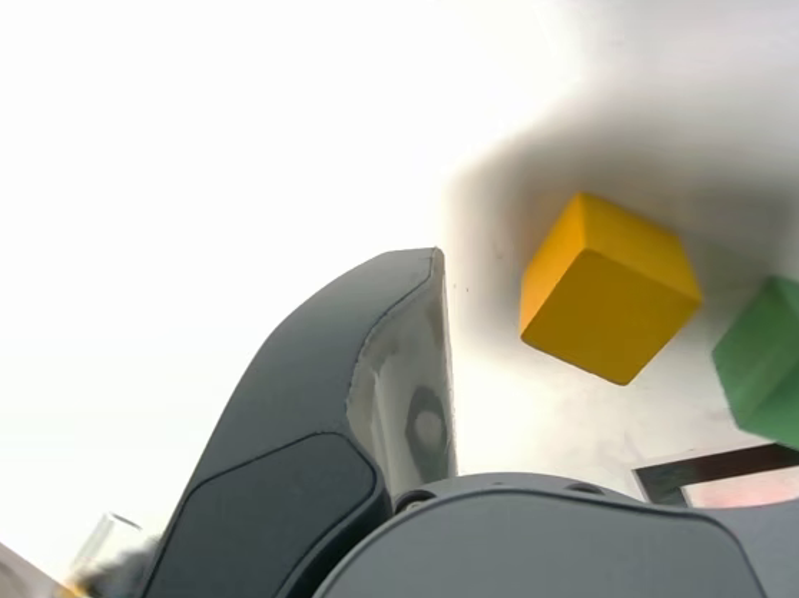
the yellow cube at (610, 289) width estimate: 5 centimetres
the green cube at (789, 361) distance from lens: 17 centimetres
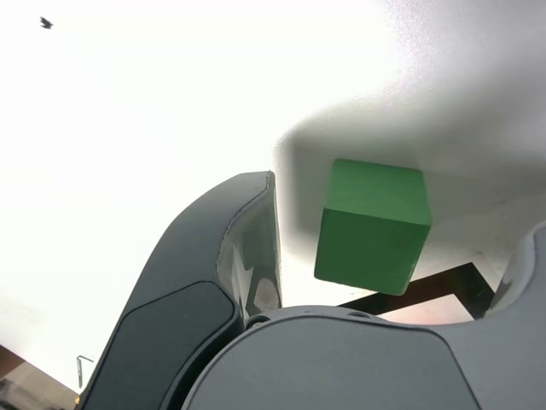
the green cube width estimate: 4 centimetres
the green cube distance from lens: 12 centimetres
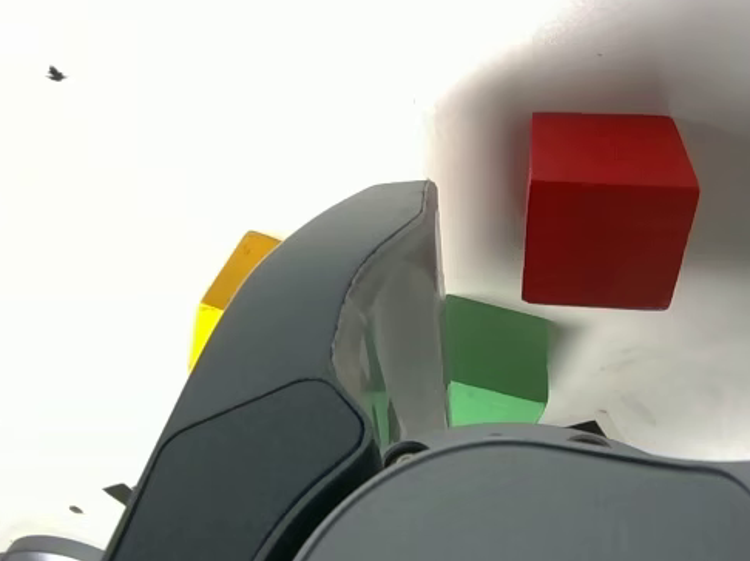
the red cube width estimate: 4 centimetres
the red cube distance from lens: 15 centimetres
